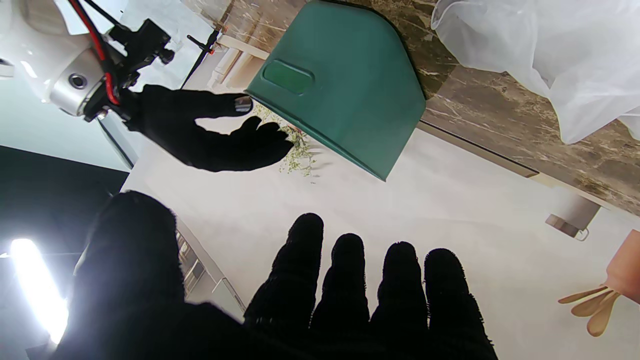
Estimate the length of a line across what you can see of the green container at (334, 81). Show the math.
Real span: about 14.8 cm
Opposite edges: (314, 137), (387, 22)
Span in pixels = sqrt((387 - 314)^2 + (137 - 22)^2) = 136 px
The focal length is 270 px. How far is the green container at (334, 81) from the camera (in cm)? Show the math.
Distance from the camera = focal length * real span / span in pixels = 270 * 14.8 / 136 = 29.4 cm
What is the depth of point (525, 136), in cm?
35.8
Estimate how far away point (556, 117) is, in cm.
28.0
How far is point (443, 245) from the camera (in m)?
0.55
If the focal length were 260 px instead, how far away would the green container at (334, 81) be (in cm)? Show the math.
Distance from the camera = focal length * real span / span in pixels = 260 * 14.8 / 136 = 28.3 cm
